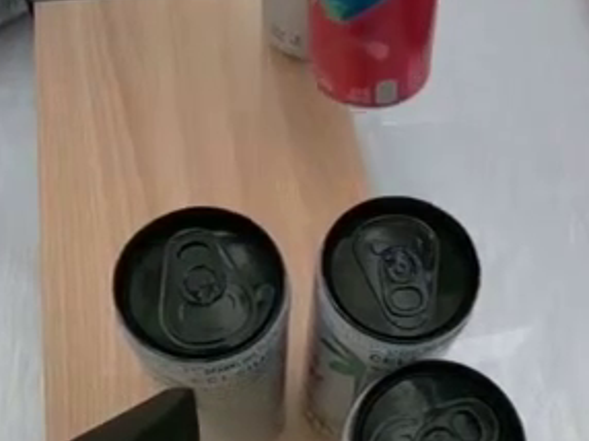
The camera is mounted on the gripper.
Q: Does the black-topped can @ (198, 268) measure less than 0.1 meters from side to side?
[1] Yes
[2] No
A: 1
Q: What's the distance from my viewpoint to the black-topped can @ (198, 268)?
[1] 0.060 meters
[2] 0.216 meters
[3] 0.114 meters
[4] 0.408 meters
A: 2
